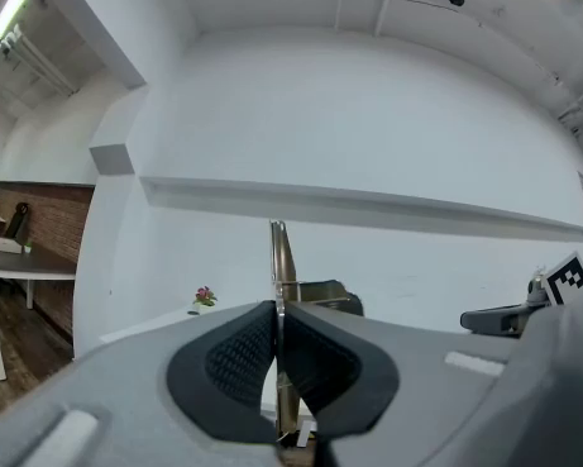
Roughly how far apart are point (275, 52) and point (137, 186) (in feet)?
4.74

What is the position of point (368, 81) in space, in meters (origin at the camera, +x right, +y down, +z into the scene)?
(0.568, -1.047, 1.054)

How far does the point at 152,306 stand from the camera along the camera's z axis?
98.8 cm

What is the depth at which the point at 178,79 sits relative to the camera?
108.4cm

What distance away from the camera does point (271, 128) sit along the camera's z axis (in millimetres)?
987

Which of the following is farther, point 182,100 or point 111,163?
point 182,100

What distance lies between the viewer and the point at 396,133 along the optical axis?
0.98m

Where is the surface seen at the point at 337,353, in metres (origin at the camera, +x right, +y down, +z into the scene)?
(0.018, 0.048, 0.070)

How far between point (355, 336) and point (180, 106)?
5.094 feet

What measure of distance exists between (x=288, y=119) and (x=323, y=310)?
45.00 inches

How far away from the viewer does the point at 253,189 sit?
1.05m

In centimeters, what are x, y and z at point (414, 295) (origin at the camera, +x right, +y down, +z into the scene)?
(71.2, 37.2, 101.2)

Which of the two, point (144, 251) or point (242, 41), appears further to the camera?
point (242, 41)

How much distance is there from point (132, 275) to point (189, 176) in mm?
736

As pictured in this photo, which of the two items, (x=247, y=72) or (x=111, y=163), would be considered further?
(x=247, y=72)

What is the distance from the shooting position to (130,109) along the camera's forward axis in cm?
83.9

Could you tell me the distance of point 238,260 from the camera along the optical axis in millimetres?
1041

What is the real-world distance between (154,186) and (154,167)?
0.659ft

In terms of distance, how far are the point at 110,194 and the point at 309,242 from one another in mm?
1303

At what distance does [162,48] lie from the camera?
2.829 ft

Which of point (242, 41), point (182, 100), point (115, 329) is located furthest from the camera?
point (242, 41)

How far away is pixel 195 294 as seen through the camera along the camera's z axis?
1.01 metres

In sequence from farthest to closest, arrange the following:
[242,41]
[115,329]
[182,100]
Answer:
[242,41] → [182,100] → [115,329]
